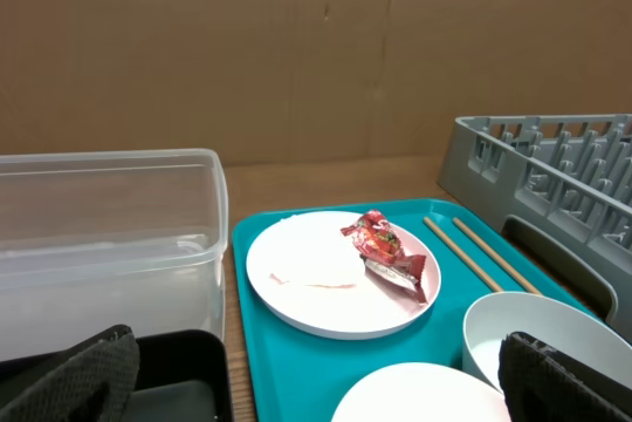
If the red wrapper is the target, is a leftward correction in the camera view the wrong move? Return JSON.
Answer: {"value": "yes"}
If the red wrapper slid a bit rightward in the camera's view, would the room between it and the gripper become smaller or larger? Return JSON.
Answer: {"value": "larger"}
